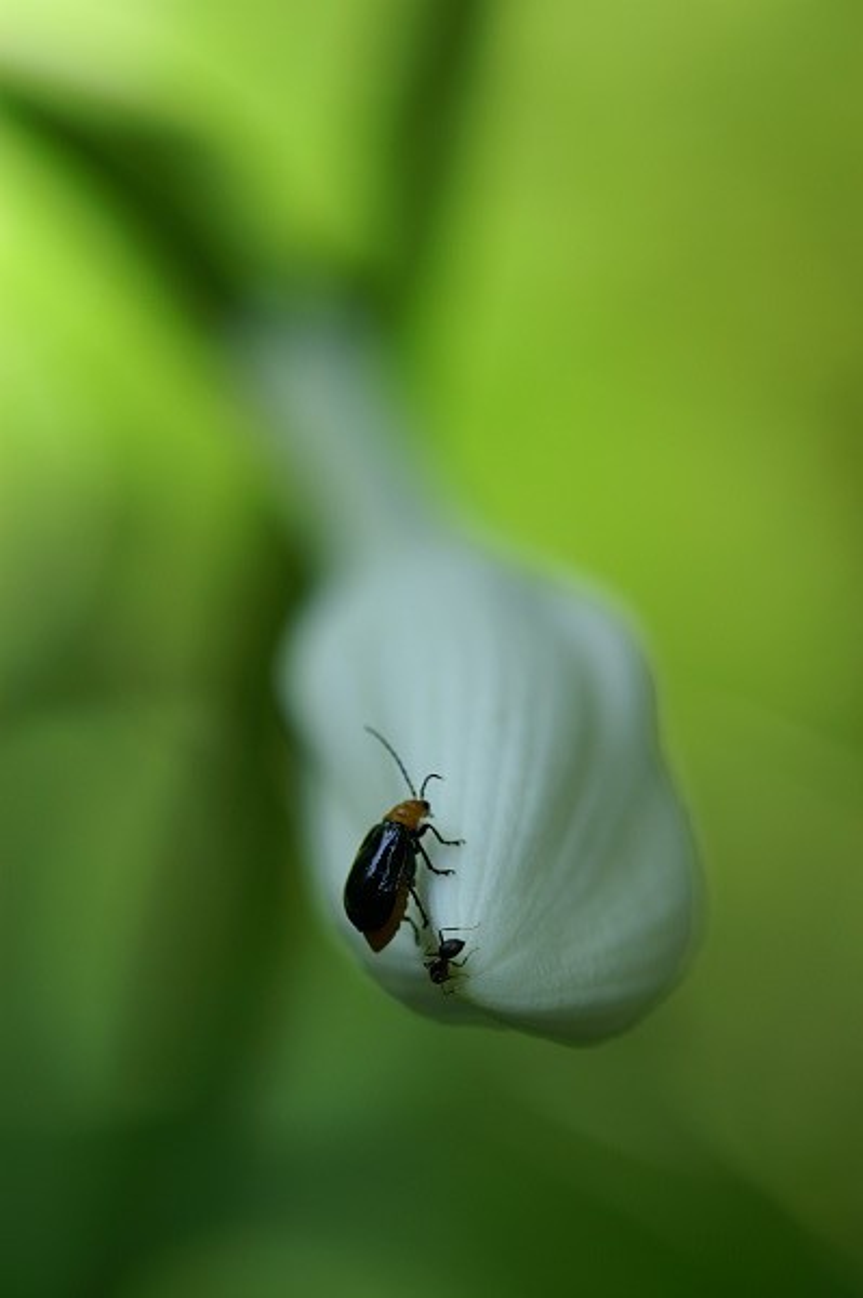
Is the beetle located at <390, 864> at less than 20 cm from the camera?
Yep
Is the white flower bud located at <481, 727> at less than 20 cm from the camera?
Yep
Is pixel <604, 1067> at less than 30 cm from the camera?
Yep
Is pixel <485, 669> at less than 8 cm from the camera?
Nope
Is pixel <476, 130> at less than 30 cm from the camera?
Yep
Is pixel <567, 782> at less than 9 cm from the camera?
Nope
